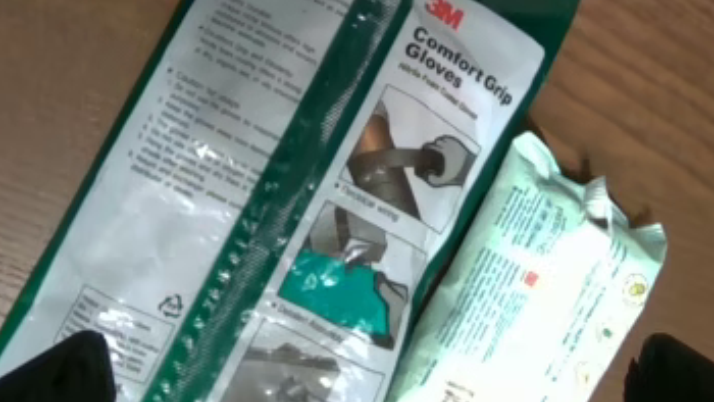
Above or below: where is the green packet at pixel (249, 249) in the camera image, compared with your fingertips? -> Above.
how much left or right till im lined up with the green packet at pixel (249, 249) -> Left: 4.1 cm.
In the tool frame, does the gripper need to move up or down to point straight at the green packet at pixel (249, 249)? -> Down.
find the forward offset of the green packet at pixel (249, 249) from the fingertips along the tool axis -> Approximately 12.4 cm.
